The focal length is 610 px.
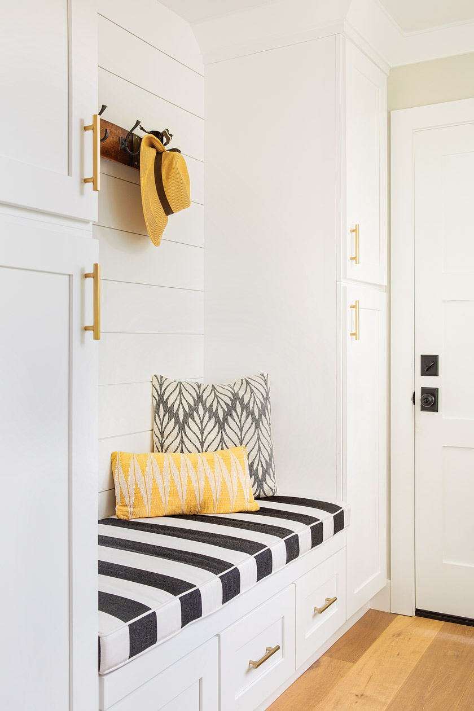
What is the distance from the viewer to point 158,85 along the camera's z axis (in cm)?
231

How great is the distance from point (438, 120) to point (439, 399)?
3.87 feet

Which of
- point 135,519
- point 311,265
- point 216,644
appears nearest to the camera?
point 216,644

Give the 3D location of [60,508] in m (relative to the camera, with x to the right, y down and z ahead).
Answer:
(-0.34, 0.29, 1.15)

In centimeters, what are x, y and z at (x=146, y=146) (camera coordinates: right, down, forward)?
(-30, -71, 205)

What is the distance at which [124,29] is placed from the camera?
214cm

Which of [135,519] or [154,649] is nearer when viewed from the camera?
[154,649]

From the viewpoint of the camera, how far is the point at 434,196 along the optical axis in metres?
2.59

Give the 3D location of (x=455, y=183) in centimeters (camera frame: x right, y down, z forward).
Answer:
(92, -72, 255)

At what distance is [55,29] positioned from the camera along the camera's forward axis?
3.72 ft

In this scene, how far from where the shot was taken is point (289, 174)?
2.37 meters

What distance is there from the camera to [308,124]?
7.62ft

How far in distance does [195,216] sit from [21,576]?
175 cm

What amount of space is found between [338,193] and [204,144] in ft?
2.17

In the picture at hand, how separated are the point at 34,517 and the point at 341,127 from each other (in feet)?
5.90

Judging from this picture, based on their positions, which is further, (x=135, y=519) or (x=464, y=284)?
(x=464, y=284)

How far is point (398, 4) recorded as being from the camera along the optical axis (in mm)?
2307

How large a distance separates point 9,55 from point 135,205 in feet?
3.75

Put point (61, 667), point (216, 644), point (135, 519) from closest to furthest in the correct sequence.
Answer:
point (61, 667), point (216, 644), point (135, 519)

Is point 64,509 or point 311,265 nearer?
point 64,509

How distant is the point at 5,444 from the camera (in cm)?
104

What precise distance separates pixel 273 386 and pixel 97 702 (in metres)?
1.40

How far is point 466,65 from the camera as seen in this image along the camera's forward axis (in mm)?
2490
